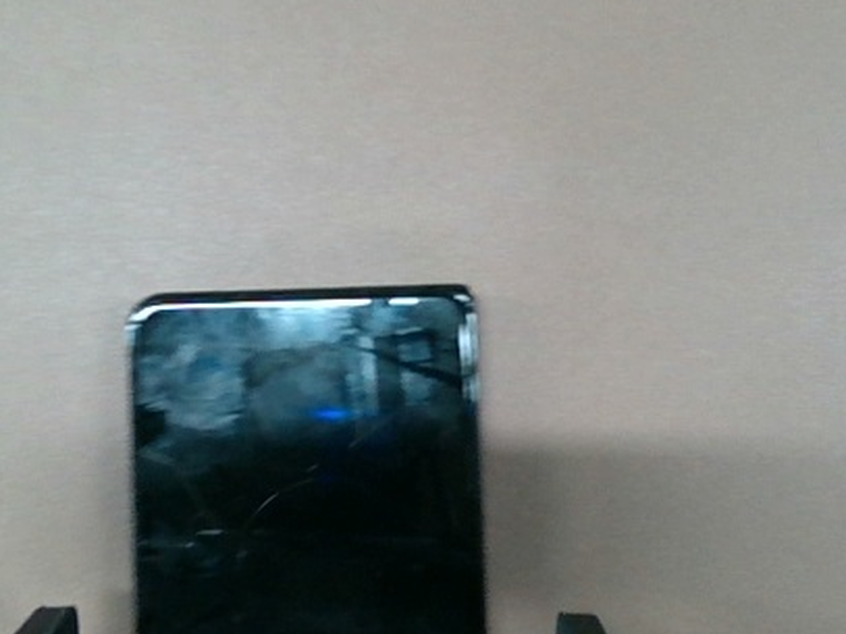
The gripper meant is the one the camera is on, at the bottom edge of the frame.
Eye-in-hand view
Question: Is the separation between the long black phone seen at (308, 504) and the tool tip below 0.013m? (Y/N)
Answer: N

